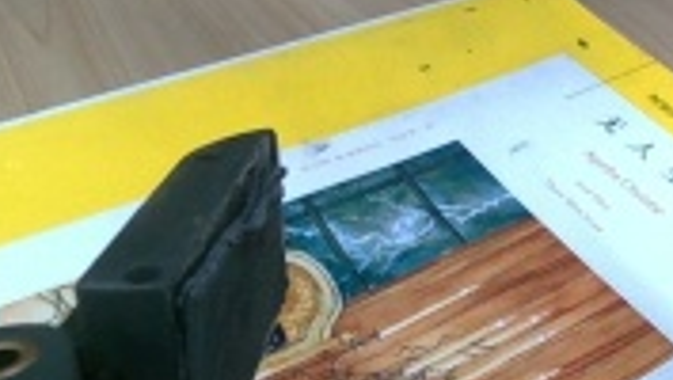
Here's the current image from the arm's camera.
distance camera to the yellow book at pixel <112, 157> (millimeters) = 201
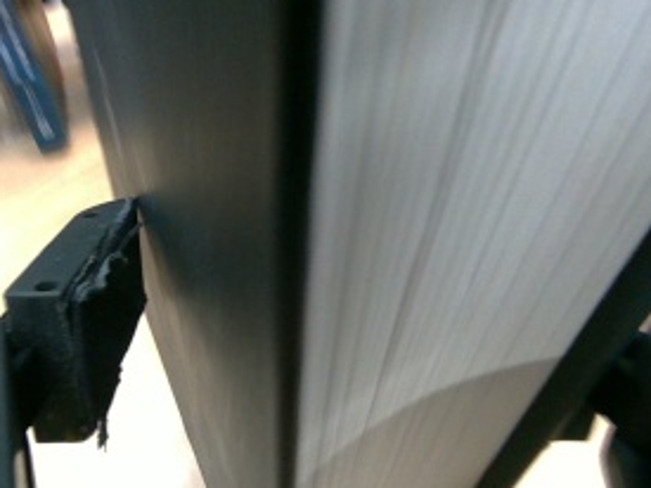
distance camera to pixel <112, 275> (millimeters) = 83
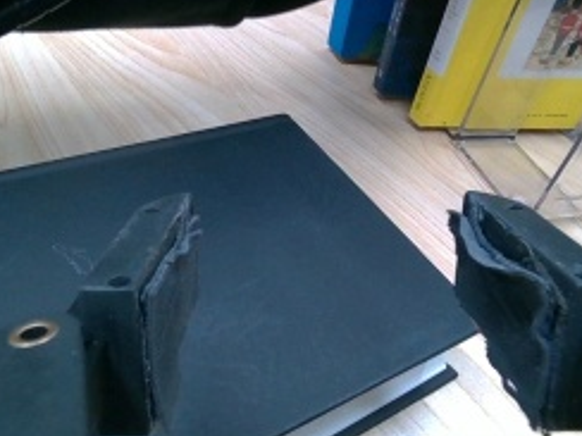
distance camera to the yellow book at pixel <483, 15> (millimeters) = 290
